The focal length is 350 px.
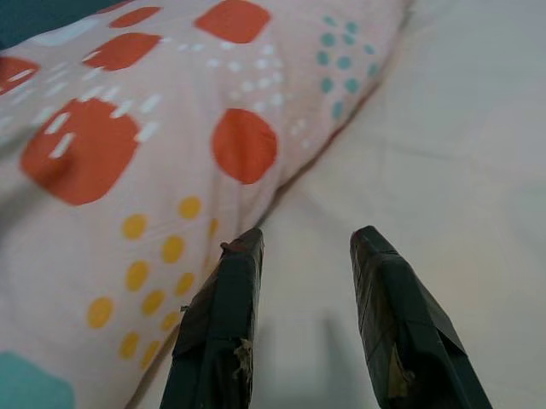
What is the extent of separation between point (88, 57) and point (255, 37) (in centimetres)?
11.3

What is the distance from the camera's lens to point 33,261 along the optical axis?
15.8 centimetres

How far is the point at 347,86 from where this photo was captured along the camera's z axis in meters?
0.306

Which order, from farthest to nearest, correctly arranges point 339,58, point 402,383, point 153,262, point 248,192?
point 339,58 → point 248,192 → point 153,262 → point 402,383

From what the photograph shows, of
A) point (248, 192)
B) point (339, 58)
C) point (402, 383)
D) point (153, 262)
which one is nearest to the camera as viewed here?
point (402, 383)

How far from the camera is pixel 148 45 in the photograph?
22.2 cm

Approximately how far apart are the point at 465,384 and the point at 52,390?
0.172 metres

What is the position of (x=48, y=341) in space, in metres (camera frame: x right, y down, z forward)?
(-0.100, 0.063, 0.154)

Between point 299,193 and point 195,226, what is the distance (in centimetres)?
10.8

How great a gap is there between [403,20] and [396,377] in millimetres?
408

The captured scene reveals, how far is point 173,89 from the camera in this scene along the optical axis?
0.208m

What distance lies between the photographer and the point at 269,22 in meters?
0.260

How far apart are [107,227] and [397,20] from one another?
0.356 metres

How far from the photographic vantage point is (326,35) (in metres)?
0.291

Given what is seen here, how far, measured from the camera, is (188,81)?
21.4 cm

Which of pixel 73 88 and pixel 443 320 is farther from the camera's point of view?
pixel 73 88

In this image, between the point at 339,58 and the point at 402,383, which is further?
the point at 339,58

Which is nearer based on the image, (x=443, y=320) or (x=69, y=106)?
(x=443, y=320)

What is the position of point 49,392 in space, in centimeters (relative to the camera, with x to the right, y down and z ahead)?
(-10.0, 8.6, 15.5)

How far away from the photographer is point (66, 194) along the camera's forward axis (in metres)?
0.172

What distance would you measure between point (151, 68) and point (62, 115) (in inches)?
2.23

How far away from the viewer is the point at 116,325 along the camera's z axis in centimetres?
17.2

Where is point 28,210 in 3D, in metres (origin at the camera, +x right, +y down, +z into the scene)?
(-0.117, 0.006, 0.165)
